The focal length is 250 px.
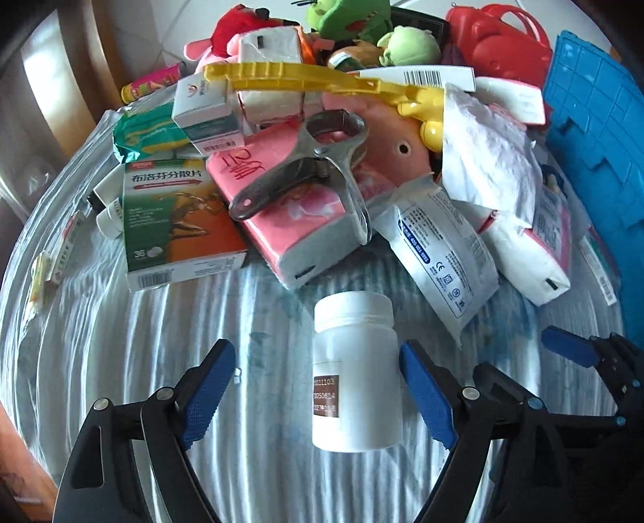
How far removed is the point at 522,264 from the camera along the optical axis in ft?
0.47

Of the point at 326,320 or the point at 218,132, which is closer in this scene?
the point at 326,320

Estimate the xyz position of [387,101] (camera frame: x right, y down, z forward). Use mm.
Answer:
(54, -130, 149)

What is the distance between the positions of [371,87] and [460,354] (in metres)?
0.19

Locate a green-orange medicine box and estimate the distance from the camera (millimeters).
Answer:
(181, 221), 155 millimeters

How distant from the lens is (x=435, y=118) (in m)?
0.14

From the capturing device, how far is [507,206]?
11.3 centimetres

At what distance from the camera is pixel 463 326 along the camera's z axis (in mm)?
140

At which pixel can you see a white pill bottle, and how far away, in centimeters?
(354, 370), 10.3 centimeters

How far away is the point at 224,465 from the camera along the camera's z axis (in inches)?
4.41

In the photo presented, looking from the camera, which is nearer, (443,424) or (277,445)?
(443,424)

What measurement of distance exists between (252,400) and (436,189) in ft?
0.59

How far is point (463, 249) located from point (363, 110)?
12.3cm

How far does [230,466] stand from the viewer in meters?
0.11

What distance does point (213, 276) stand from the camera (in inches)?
6.82

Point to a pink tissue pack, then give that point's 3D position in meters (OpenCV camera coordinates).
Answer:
(282, 209), at (-0.019, -0.036, 0.135)

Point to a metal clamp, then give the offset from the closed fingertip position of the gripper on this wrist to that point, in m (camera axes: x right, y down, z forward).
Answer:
(306, 173), offset (-0.006, -0.092, 0.002)

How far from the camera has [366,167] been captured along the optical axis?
0.15 m

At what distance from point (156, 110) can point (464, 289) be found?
1.106 ft

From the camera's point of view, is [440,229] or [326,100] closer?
[440,229]

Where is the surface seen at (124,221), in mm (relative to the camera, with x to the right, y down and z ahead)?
(-136, -38, 134)
